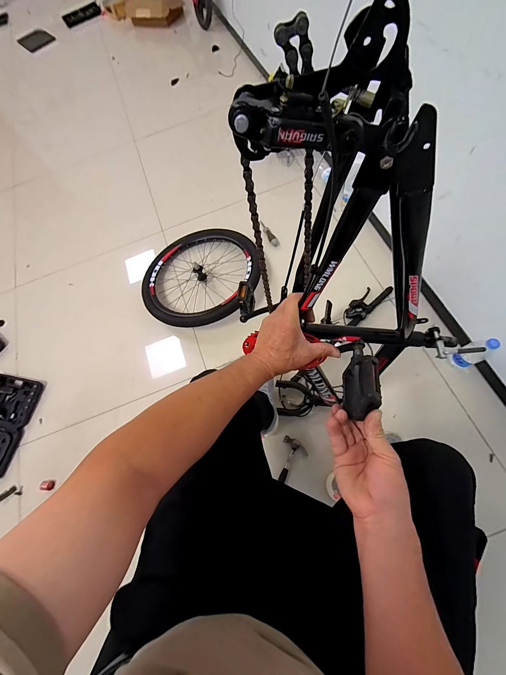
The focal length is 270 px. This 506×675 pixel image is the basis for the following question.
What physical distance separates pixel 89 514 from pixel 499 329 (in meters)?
1.105

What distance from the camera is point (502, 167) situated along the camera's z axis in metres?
0.689

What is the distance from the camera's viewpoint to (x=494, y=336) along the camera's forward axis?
0.867 m

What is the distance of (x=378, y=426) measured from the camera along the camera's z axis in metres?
0.351

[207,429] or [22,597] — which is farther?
[207,429]

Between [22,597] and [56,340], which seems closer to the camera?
[22,597]

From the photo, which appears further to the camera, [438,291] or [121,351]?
[121,351]

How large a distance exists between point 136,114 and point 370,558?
8.343 feet

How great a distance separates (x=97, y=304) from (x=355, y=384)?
1245 mm

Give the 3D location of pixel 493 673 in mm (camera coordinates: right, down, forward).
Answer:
(610, 854, 693)

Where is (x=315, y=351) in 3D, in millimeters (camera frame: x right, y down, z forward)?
(101, 22, 440)

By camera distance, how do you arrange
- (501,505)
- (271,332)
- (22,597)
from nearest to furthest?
1. (22,597)
2. (271,332)
3. (501,505)

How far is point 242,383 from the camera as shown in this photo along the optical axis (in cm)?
38.3

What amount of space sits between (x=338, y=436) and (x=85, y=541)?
29.8 cm

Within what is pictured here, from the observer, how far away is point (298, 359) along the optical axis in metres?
0.429

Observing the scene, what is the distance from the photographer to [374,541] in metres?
0.309

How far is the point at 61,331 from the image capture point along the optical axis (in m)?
1.234

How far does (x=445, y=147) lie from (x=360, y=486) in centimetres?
94.4

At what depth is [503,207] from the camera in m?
0.719

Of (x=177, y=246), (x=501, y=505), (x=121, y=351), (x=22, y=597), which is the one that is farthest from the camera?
(x=177, y=246)

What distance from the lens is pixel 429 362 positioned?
0.957 meters

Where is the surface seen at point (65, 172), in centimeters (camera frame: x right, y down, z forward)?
(-129.1, -113.5, 186.5)

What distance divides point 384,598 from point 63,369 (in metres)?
1.293
